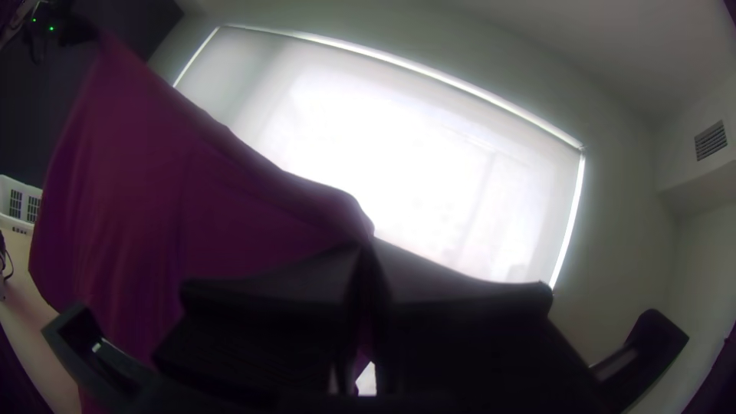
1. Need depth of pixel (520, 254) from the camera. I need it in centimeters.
73.7
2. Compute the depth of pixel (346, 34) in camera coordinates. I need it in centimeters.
98.2
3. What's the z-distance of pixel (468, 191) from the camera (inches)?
31.4
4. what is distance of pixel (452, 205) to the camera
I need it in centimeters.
78.8
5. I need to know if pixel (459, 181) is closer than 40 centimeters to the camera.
no
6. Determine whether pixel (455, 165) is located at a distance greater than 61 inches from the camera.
no
